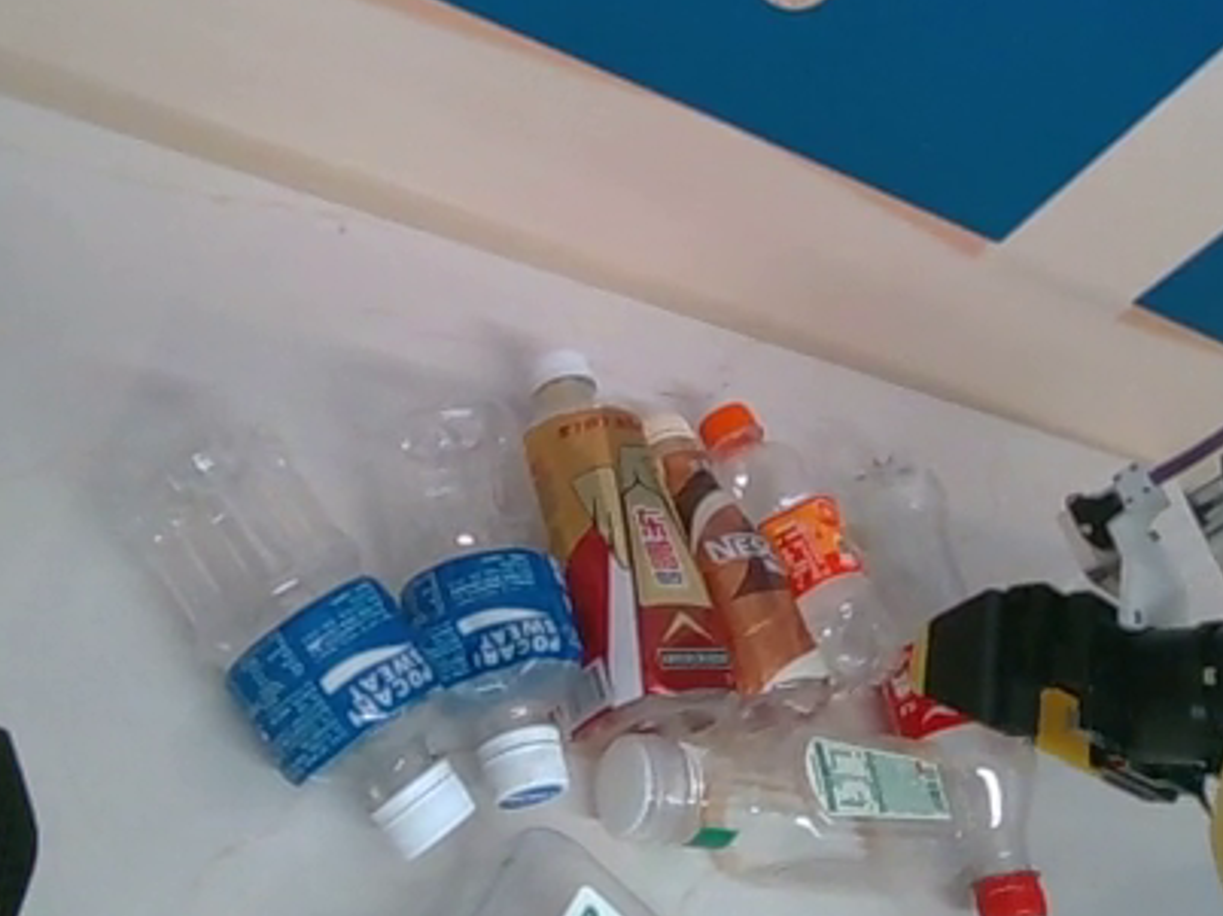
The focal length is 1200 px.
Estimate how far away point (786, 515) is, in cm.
58.1
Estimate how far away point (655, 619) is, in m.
0.476
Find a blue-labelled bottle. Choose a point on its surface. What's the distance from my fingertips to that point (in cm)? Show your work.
Where the fingertips would meet: at (618, 784), depth ≈ 9.4 cm
Blue-labelled bottle: at (308, 637), depth ≈ 39.7 cm
Ahead = object depth - fingertip depth = 39.7 - 9.4 = 30.3 cm
Right of the fingertips ≈ -9.8 cm
Down from the fingertips ≈ 6.4 cm
Total distance = sqrt(ahead^2 + right^2 + down^2) = sqrt(30.3^2 + (-9.8)^2 + 6.4^2) = 32.5 cm
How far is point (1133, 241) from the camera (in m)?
0.728
